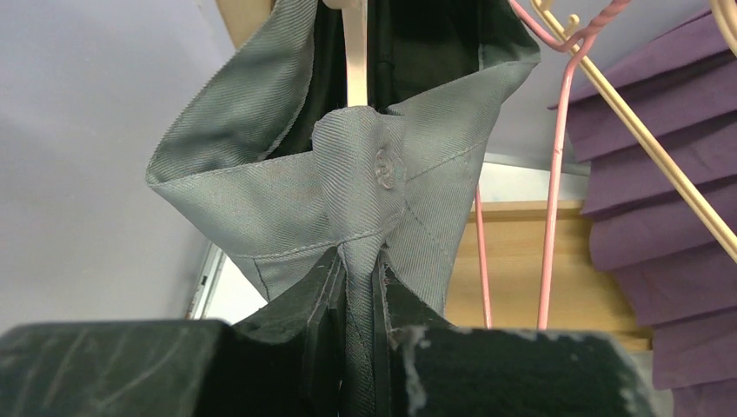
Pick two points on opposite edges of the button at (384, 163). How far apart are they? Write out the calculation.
True size ≈ 1.4 cm
Endpoints: (384, 149), (384, 188)
Size in the image = 188 − 149 = 39 px
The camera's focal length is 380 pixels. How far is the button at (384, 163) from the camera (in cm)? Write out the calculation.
Depth = focal length × true size ÷ size in the image = 380 × 1.4 ÷ 39 = 13.6 cm
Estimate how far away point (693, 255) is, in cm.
42.1
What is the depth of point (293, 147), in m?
0.156
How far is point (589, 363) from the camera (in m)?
0.032
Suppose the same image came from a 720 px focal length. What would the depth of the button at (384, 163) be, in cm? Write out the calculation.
Depth = focal length × true size ÷ size in the image = 720 × 1.4 ÷ 39 = 25.8 cm
